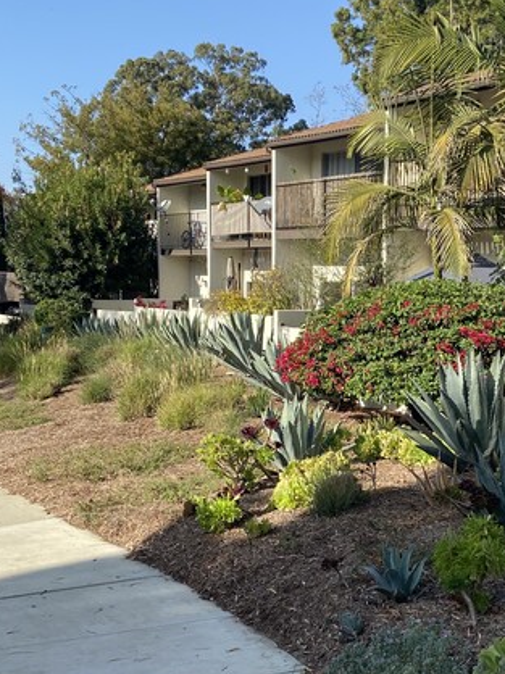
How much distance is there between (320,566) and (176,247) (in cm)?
3237

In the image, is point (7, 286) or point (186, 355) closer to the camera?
point (186, 355)

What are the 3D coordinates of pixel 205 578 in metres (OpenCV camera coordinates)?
(-0.30, 1.57, 6.79)

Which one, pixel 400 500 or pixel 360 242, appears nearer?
pixel 400 500

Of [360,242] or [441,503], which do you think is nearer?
[441,503]

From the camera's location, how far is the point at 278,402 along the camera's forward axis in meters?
11.2

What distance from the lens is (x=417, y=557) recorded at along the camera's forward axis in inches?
238

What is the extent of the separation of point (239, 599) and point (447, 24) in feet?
33.2

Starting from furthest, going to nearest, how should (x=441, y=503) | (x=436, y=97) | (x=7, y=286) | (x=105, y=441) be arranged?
(x=7, y=286)
(x=436, y=97)
(x=105, y=441)
(x=441, y=503)

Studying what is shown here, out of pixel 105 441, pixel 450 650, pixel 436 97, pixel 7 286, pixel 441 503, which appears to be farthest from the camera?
pixel 7 286

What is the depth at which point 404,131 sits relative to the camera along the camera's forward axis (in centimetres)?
1528

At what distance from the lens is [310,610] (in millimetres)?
5831

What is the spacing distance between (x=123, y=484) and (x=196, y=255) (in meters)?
28.8

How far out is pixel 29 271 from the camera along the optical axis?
1137 inches

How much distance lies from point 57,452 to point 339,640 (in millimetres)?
7225

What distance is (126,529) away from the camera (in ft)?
27.4

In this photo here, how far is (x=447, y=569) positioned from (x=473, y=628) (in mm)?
378

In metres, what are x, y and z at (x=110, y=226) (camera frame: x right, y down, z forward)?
(-3.75, -2.91, 28.63)

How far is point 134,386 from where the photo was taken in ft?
45.4

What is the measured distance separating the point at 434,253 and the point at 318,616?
929 cm

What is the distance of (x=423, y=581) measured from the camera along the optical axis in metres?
5.81

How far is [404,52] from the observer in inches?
550

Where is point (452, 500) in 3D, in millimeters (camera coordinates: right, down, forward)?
(1364, 1117, 7025)
